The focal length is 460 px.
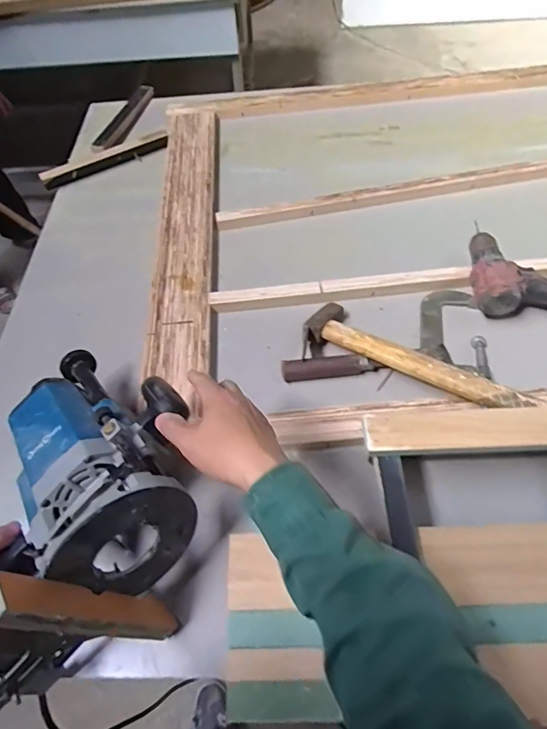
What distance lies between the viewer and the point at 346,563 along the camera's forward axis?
31.5cm

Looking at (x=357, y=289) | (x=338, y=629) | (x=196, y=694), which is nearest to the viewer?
(x=338, y=629)

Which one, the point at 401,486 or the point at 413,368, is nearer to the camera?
the point at 401,486

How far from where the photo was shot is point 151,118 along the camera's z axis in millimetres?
1059

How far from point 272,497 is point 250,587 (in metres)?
0.186

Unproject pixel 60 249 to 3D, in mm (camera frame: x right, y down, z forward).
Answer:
(-397, -216, 834)

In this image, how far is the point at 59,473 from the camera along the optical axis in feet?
1.545

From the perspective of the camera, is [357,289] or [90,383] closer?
[90,383]

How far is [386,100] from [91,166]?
0.655 m

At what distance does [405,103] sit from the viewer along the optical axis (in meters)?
0.996

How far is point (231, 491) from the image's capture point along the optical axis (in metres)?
0.600

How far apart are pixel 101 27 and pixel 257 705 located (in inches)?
61.91

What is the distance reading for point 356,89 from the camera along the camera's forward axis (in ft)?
3.353

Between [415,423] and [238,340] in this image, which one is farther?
[238,340]

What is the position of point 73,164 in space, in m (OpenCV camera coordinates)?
(-0.418, -0.417, 0.926)

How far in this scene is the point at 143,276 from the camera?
83.7 cm

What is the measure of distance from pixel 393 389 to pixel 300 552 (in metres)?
0.398

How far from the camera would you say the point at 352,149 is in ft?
3.227

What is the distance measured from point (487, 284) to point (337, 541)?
0.506m

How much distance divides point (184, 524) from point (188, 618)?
13.0 centimetres

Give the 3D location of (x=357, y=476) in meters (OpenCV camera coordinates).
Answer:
(0.113, 0.150, 0.625)

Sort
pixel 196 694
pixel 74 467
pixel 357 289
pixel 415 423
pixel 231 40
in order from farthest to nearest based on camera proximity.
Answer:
1. pixel 231 40
2. pixel 196 694
3. pixel 357 289
4. pixel 415 423
5. pixel 74 467

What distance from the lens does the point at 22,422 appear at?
1.770ft
